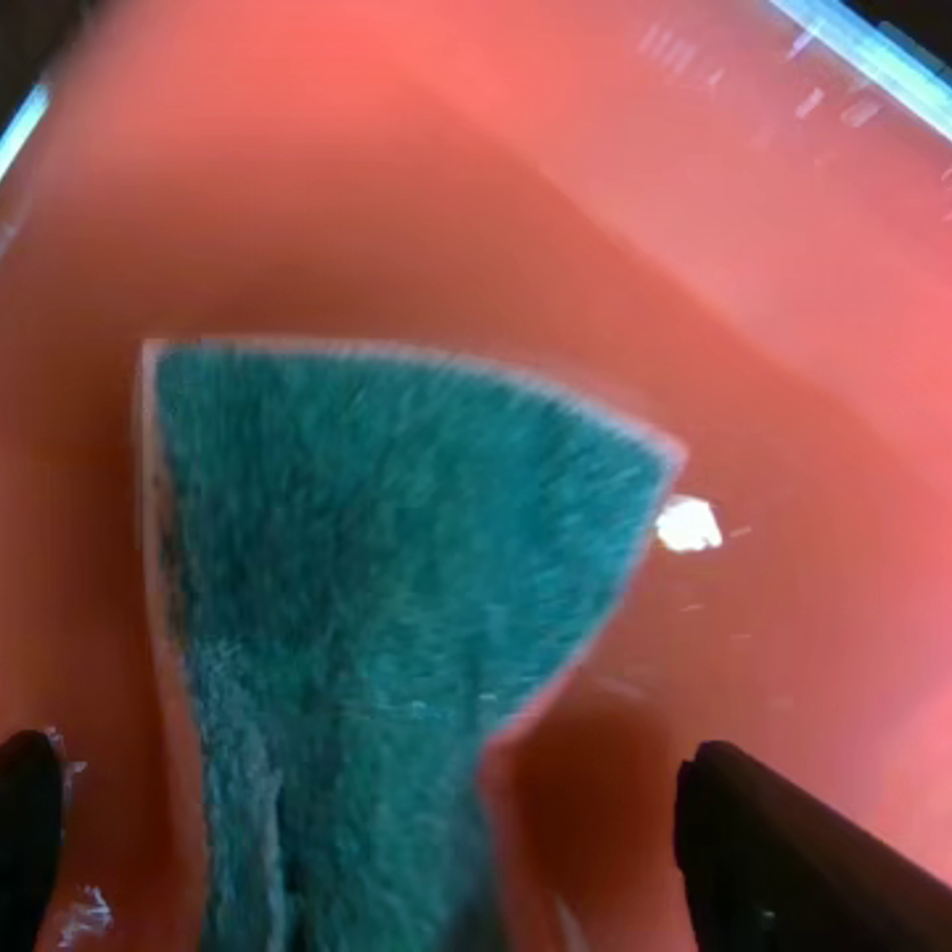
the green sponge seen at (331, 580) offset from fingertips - 0.3 centimetres to the left, then 2.8 centimetres up, then 0.2 centimetres back
